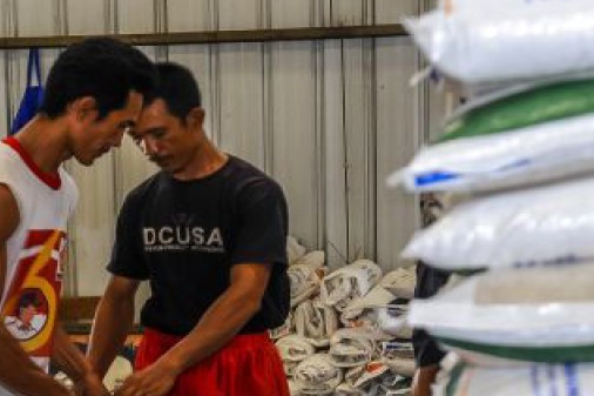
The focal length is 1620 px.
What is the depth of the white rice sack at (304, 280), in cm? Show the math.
Endpoints: (319, 253), (290, 307)
Real size ≈ 35.7 cm
Apparent size = sqrt((319 - 290)^2 + (307 - 253)^2) = 61 px
Depth = focal length * real size / apparent size = 1620 * 35.7 / 61 = 948.1 cm
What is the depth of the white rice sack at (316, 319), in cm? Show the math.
Endpoints: (292, 310), (336, 331)
Real size ≈ 28.2 cm
Apparent size = sqrt((336 - 292)^2 + (331 - 310)^2) = 49 px
Depth = focal length * real size / apparent size = 1620 * 28.2 / 49 = 932.3 cm
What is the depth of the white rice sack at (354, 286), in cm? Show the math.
Endpoints: (320, 295), (380, 267)
Real size ≈ 38.3 cm
Apparent size = sqrt((380 - 320)^2 + (295 - 267)^2) = 66 px
Depth = focal length * real size / apparent size = 1620 * 38.3 / 66 = 940.1 cm
